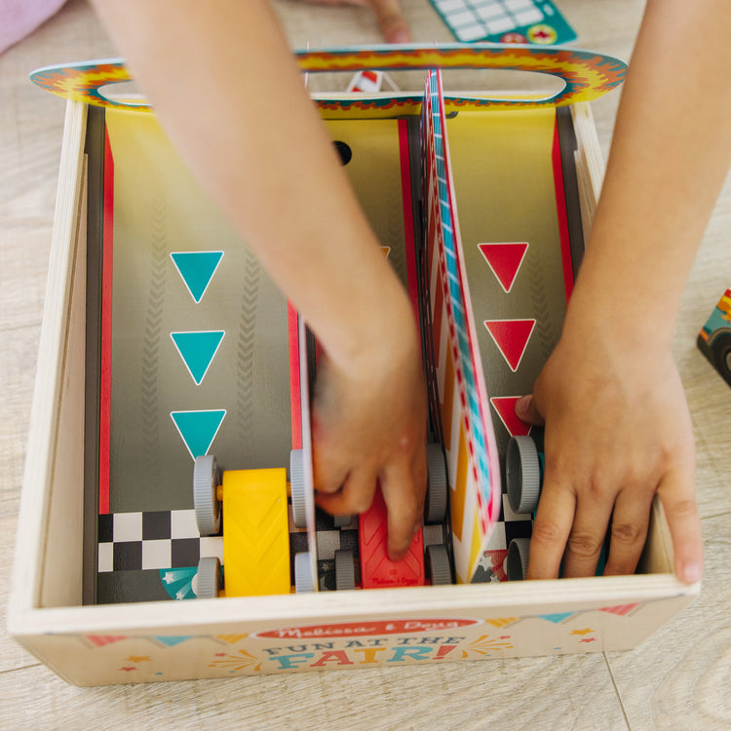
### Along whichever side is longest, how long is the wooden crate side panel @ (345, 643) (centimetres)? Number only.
29.6

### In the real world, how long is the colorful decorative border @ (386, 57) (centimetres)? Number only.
30.1

